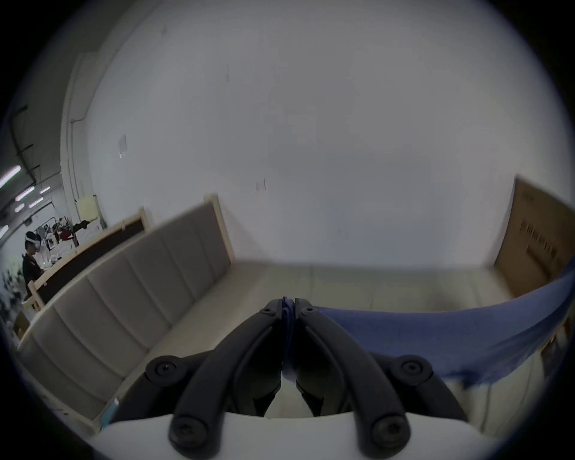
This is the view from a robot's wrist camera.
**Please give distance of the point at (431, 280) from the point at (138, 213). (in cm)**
191.1 cm

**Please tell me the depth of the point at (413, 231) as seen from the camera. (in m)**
0.567 m

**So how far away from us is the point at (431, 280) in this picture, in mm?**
517 mm

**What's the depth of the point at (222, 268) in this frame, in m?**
0.796 m

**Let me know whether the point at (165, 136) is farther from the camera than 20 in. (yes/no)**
yes

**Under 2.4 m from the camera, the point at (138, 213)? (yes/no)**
yes

